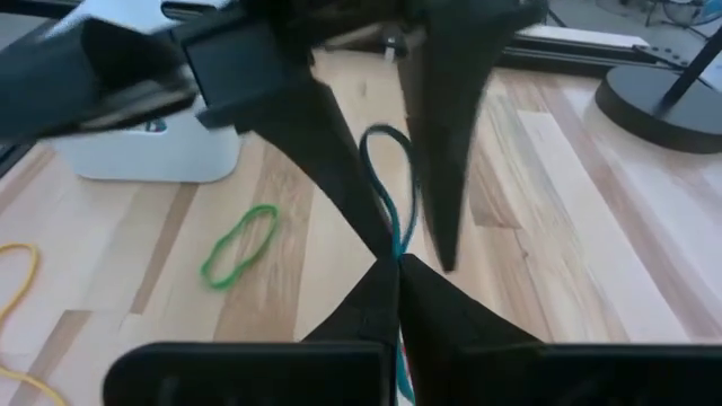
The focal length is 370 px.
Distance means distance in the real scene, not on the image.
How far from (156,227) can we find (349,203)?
0.20m

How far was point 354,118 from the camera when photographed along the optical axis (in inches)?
14.86

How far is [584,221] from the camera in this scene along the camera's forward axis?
312 millimetres

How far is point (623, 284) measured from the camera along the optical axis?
271 millimetres

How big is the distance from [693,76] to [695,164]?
0.11 metres

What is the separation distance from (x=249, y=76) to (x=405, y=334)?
0.249ft

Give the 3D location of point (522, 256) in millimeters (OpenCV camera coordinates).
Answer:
(122, 39, 279)

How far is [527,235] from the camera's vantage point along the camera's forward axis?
29.4 centimetres

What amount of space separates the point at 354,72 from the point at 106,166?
0.28m

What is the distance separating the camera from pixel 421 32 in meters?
0.09

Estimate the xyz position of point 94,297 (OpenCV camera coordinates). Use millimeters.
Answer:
(-162, 55, 220)

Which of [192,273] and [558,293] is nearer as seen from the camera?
[192,273]

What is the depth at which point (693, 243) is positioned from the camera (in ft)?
1.01

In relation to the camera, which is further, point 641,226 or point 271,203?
point 641,226

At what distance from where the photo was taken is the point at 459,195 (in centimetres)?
11.1

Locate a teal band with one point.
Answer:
[394,230]

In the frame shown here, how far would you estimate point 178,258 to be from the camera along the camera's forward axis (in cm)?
24.4
